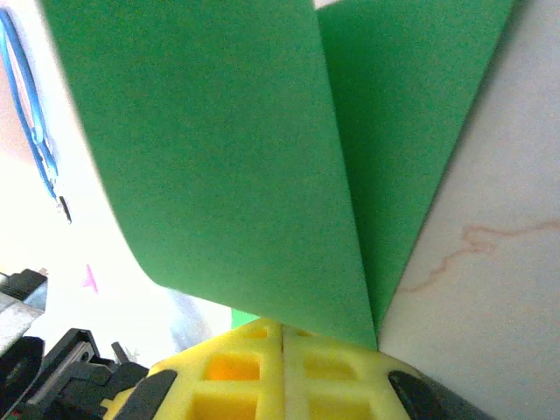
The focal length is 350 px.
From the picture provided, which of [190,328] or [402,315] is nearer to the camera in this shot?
[402,315]

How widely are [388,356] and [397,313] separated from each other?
1.1 centimetres

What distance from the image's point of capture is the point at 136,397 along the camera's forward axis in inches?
2.21

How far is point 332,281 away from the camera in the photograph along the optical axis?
0.210 feet

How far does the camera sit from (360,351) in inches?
2.81

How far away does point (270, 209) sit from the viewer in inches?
2.29

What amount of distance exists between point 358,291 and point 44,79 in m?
0.38

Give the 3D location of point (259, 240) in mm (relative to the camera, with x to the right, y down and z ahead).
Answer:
(-3, 5, 62)

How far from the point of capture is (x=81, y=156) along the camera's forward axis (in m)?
0.29

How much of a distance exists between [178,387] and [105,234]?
29.3 cm

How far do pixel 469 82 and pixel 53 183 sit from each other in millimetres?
600

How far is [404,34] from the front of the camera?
0.04 m

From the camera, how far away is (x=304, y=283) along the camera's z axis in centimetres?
6.5

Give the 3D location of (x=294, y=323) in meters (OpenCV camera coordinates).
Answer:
(0.003, 0.024, 0.074)

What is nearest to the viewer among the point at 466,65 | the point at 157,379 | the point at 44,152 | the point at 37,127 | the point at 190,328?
the point at 466,65

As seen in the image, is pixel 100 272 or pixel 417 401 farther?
pixel 100 272

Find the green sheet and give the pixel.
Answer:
(220,149)

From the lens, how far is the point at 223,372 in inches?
2.89
